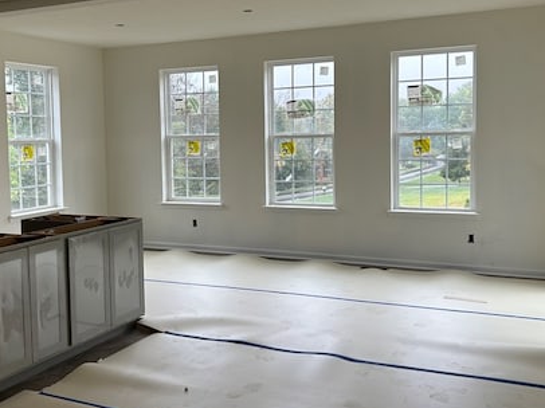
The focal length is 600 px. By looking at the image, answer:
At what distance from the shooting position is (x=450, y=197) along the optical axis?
22.5 feet

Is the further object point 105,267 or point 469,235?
point 469,235

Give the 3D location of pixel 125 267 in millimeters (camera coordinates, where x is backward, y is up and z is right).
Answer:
(-4674, -498, -1152)

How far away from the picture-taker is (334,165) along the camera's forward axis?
7.25 meters

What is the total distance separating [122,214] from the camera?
334 inches

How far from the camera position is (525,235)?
6568 mm

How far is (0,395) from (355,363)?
2245 mm

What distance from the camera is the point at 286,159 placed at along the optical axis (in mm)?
7556

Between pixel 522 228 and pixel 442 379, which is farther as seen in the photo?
pixel 522 228

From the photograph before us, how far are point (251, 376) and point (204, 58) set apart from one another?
4.90 meters

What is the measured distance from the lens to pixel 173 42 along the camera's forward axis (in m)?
7.80

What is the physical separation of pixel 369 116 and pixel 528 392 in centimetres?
393

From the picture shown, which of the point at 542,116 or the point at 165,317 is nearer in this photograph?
the point at 165,317

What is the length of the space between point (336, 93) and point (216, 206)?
7.00 feet

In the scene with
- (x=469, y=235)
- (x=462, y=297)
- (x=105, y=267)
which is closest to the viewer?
(x=105, y=267)

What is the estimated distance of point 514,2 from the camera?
6.03 m

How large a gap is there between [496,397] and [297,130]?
14.6 ft

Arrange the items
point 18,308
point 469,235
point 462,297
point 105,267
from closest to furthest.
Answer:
point 18,308
point 105,267
point 462,297
point 469,235

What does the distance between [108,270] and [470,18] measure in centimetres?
461

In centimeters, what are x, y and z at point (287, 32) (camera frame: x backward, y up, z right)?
(-724, 208, 19)

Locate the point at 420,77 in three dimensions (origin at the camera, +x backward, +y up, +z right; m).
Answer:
(-6.84, 1.43, 1.66)

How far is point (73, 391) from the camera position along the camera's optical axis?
11.8 ft

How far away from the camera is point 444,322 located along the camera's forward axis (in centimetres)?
498
